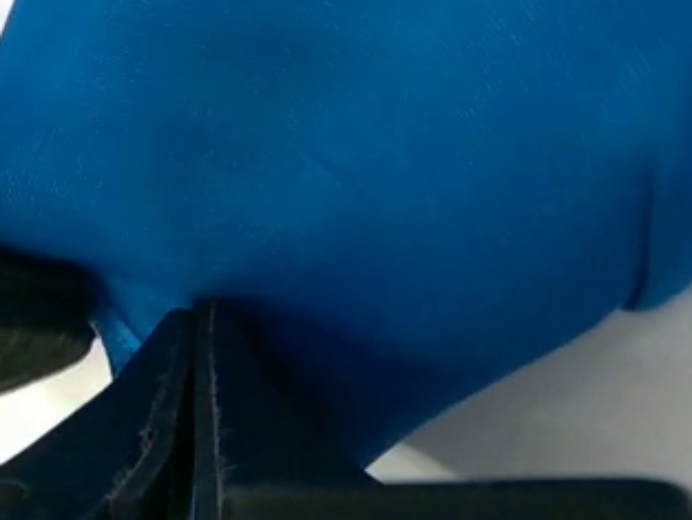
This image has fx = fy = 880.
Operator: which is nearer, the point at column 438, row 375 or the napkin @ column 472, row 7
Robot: The napkin @ column 472, row 7
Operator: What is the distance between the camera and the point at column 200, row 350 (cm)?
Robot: 12.0 centimeters
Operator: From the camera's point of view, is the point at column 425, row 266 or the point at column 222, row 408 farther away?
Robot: The point at column 425, row 266
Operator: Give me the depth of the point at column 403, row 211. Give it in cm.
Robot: 11.8 centimeters
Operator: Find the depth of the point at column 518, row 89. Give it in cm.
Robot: 10.4 centimeters
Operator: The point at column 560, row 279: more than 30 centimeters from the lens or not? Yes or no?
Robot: No
